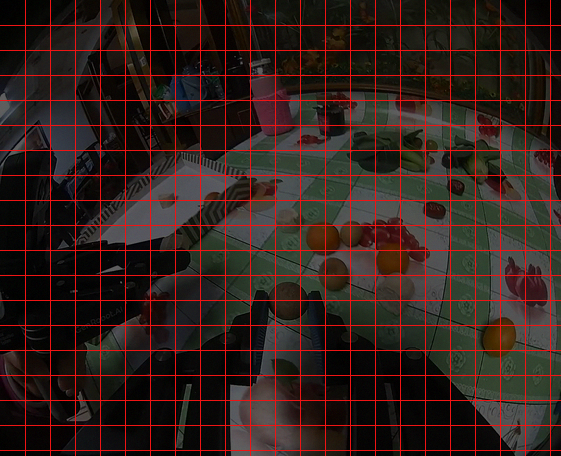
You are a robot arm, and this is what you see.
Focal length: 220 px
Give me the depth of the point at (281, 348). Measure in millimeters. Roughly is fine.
I'd estimate 158 mm.

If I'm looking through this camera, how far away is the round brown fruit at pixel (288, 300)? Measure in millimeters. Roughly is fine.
111 mm, roughly.

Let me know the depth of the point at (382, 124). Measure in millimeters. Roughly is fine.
Maybe 406 mm.

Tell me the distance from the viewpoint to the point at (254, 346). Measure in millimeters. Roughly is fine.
Estimated at 76 mm.

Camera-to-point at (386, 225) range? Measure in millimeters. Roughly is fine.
219 mm or so.

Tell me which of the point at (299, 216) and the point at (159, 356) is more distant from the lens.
The point at (299, 216) is farther.

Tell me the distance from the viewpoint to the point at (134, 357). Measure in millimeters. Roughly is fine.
The camera is 165 mm from the point at (134, 357).

